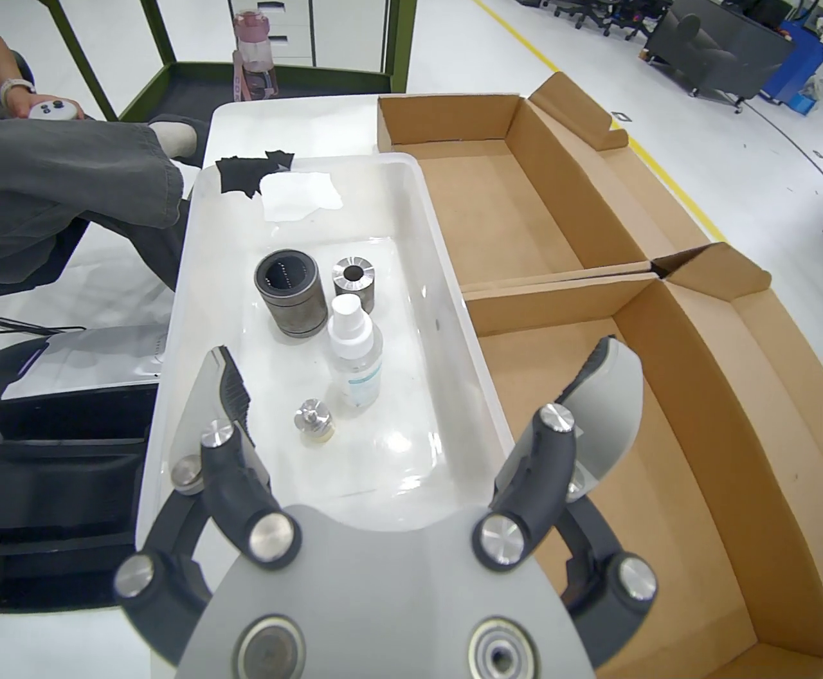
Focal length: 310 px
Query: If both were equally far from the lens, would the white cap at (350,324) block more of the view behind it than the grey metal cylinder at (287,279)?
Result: No.
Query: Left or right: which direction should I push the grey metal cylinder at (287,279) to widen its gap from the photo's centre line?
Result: Left.
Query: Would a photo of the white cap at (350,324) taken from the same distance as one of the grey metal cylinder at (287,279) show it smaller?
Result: Yes.
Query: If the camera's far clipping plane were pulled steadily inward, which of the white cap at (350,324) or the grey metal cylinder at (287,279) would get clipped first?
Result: The grey metal cylinder.
